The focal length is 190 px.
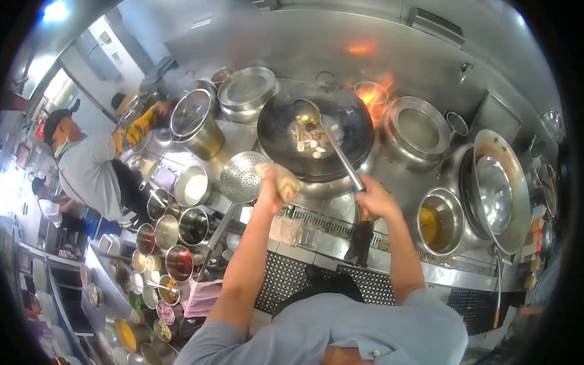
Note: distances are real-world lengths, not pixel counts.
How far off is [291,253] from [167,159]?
42.86 inches

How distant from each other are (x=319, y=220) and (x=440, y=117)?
75.7cm

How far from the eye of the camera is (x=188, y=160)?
35.84 inches

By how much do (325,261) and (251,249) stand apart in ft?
3.43

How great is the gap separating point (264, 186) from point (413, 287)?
1.480 ft

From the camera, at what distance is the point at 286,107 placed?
29.73 inches

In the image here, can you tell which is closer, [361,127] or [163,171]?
[361,127]

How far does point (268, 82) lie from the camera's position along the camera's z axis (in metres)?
0.90

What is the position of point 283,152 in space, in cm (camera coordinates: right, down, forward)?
(-3.2, -11.6, 74.2)

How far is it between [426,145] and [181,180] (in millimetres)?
1116

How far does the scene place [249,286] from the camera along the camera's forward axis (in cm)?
35.5

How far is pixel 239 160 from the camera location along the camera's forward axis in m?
0.81

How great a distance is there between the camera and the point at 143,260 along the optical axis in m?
0.66

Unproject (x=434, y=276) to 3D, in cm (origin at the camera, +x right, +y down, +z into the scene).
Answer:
(57.7, 36.9, 52.8)

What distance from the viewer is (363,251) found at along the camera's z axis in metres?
0.58

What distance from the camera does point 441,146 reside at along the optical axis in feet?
2.15

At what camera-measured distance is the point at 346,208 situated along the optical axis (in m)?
0.74

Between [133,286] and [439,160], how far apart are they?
159.1 centimetres

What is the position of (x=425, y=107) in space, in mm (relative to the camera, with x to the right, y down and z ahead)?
(615, -343, 657)

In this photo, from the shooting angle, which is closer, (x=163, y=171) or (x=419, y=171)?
(x=419, y=171)
